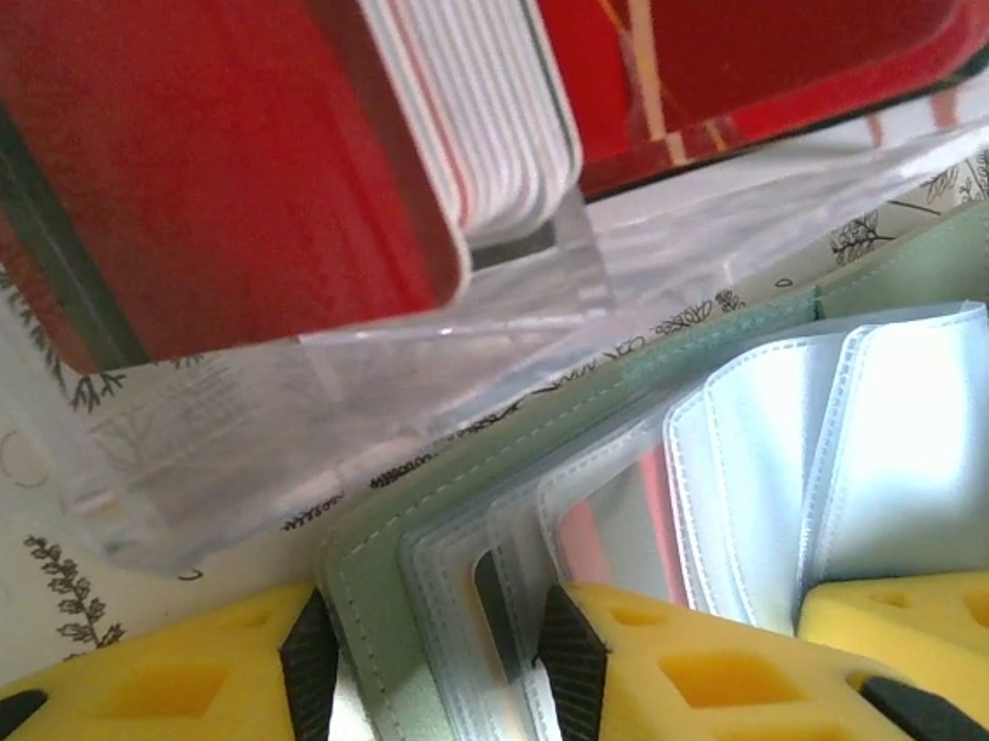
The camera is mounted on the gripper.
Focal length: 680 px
Compared with the jaws, the red credit card at (278, 217) is off to the left.
Seen from the wrist camera, the red credit card at (278, 217) sits off the gripper axis vertically, at 2.4in up.
